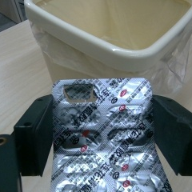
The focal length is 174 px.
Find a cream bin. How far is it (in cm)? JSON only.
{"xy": [112, 36], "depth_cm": 31.8}
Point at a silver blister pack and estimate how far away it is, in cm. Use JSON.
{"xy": [105, 135], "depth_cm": 9.4}
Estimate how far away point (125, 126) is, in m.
0.095
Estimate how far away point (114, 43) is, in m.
0.325
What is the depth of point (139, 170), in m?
0.085
